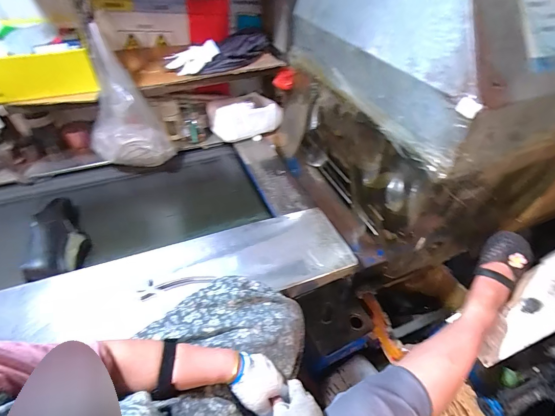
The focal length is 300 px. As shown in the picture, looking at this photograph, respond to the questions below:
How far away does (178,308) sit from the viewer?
65.5cm

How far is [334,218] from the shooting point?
1061mm

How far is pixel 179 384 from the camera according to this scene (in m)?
0.474

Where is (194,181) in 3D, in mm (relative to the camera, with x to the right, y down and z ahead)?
(-285, -90, 1028)

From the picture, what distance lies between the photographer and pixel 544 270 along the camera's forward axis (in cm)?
74.3

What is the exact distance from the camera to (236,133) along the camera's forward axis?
3.935 feet

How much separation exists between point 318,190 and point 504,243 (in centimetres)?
60.4

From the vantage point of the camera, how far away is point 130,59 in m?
1.079

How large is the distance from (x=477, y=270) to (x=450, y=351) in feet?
0.801

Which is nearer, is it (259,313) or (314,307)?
(259,313)

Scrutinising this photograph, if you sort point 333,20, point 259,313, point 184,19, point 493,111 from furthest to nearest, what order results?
point 184,19 → point 333,20 → point 259,313 → point 493,111

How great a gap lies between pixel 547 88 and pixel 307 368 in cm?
111.3

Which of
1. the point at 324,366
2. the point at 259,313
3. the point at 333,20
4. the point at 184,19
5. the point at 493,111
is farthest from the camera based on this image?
the point at 324,366

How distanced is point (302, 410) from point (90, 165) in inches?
40.25

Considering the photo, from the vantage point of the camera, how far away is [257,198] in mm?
953

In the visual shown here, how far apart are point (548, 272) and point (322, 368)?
0.793m

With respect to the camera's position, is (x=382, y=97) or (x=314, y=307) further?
(x=314, y=307)

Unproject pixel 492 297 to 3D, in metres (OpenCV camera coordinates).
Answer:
(0.499, 0.208, 0.697)

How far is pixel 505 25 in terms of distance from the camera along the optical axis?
1.733ft

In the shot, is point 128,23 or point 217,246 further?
point 128,23

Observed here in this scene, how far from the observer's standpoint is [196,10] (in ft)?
3.379

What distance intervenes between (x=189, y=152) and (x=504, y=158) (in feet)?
3.199

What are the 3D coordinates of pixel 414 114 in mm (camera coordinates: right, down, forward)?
(297, -202, 651)
